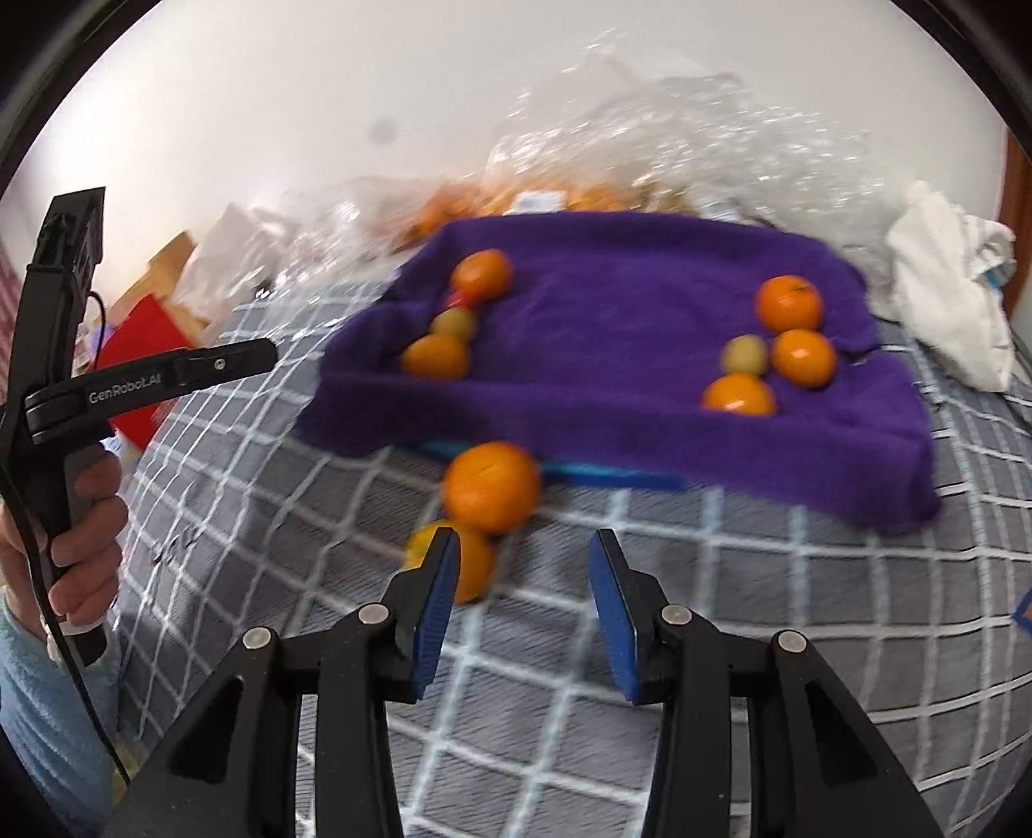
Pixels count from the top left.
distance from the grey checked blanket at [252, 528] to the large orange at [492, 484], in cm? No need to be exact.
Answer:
16 centimeters
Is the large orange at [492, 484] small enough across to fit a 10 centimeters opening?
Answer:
yes
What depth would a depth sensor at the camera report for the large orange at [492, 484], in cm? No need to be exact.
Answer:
16 centimeters
